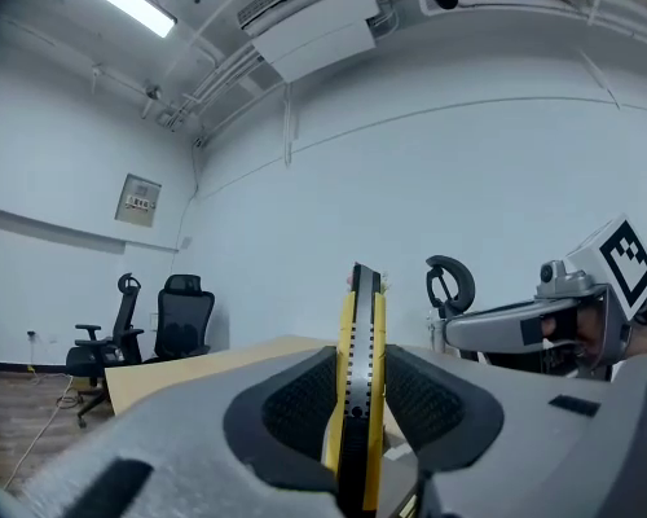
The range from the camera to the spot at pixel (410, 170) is 38.2 inches.
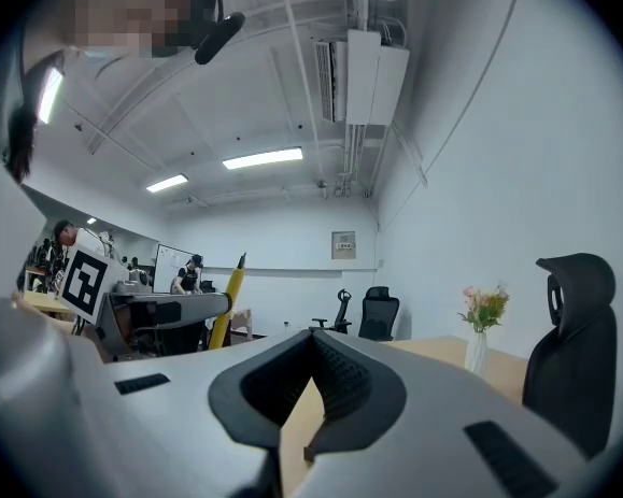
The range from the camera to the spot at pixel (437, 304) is 44.6 inches.
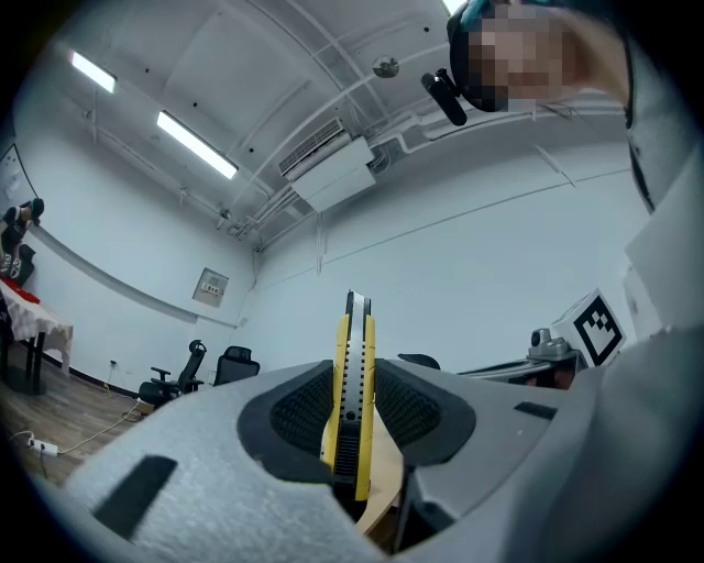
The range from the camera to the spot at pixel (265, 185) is 78.5 inches.
